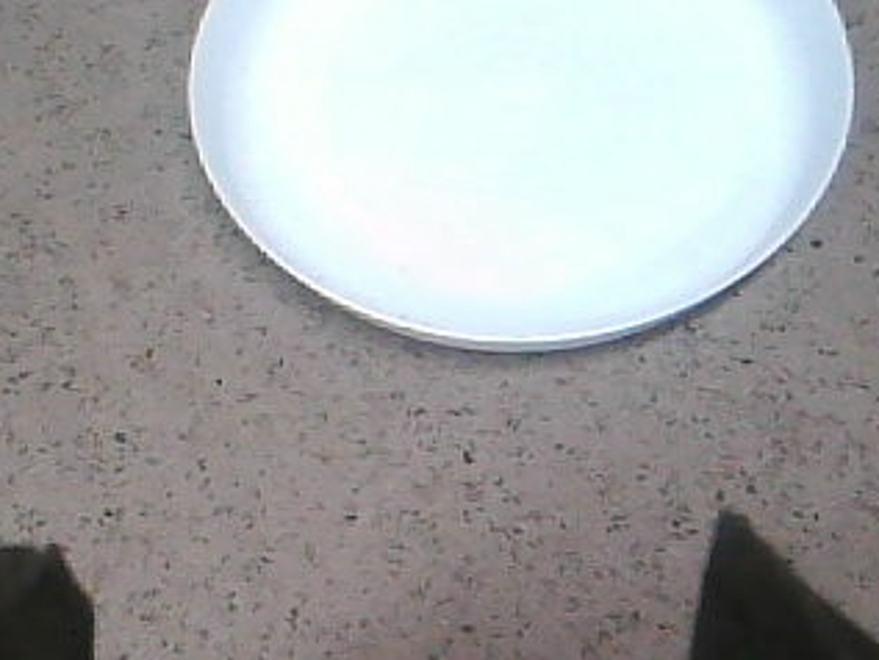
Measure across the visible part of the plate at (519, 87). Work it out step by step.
Real span ≈ 18.1 cm
Edges: (189, 94), (852, 94)
Apparent span = 852 - 189 = 663 px
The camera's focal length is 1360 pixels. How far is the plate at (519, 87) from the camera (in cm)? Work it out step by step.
Distance from the camera = focal length * real span / apparent span = 1360 * 18.1 / 663 = 37.1 cm
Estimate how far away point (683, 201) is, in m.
0.37
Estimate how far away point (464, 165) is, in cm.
38.2
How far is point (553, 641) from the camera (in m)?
0.31
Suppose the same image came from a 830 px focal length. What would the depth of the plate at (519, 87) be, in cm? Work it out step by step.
Distance from the camera = focal length * real span / apparent span = 830 * 18.1 / 663 = 22.7 cm
